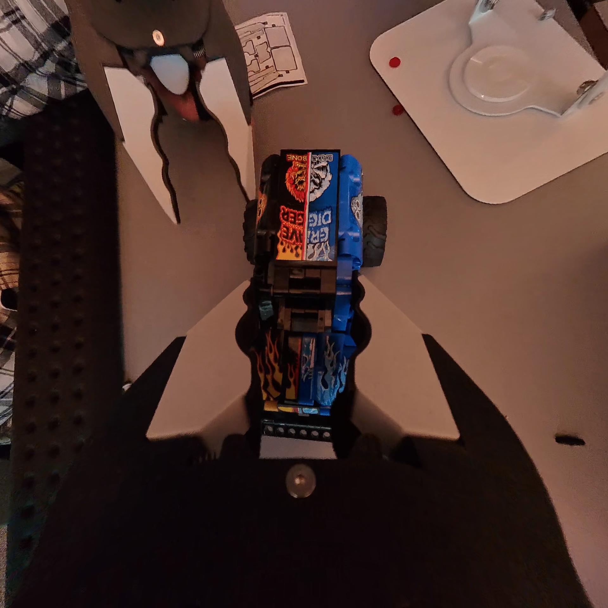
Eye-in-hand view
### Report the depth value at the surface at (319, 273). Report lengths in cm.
Approximately 12.8 cm

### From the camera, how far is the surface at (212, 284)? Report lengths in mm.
Approximately 249 mm

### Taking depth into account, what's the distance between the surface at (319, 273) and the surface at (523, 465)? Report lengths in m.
Approximately 0.097 m

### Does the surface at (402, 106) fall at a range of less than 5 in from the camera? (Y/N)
N

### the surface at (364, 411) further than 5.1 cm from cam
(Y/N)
Y

